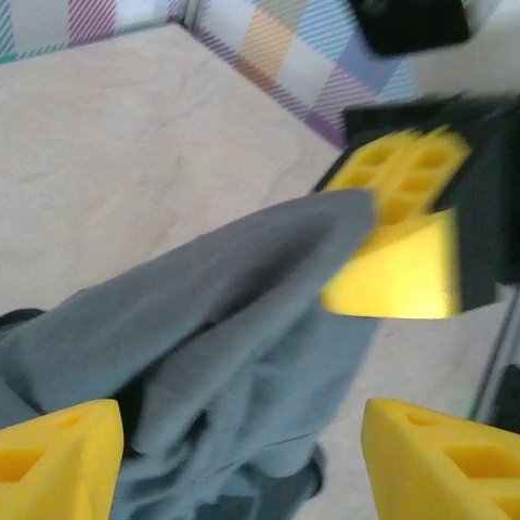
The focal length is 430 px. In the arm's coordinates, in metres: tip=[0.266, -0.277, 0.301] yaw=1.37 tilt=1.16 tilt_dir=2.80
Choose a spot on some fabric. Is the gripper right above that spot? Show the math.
Fabric: pixel (219, 354)
Spot straight below the gripper: below the image
Offset right in the image ~ 0.000 m
Offset up in the image ~ 0.025 m
Image right, in the arm's axes = (cos(yaw), sin(yaw)) = (cos(1.37), sin(1.37)) = (0.199, 0.980)
Image up, in the arm's axes = (-sin(yaw), cos(yaw)) = (-0.980, 0.199)
Move = offset right * image right + offset up * image up = 0.000 * (0.199, 0.980) + 0.025 * (-0.980, 0.199) = (-0.025, 0.005) m
Target = tip + move = (0.266, -0.277) + (-0.025, 0.005) = (0.241, -0.272) m
Distance to move = sqrt((-0.025)**2 + 0.005**2) = 0.025 m
Lined up (within 0.02 m)? 0.025 >= 0.02, so no
